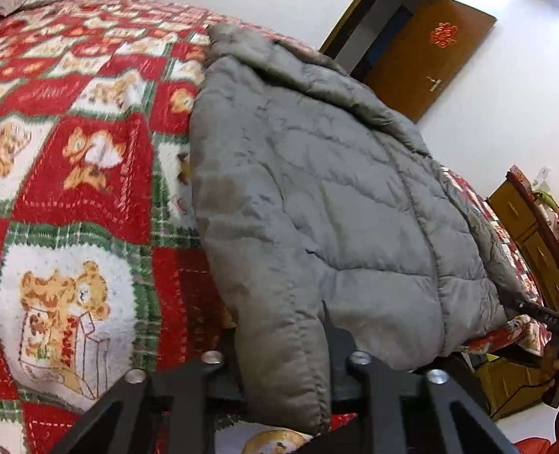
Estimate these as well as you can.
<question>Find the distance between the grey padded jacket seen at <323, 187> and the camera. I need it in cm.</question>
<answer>18.8</answer>
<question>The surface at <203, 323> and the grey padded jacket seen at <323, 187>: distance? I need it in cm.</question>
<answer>12.8</answer>
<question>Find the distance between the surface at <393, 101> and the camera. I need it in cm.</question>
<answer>208.6</answer>
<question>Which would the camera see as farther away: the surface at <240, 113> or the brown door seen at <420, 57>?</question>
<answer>brown door seen at <420, 57></answer>
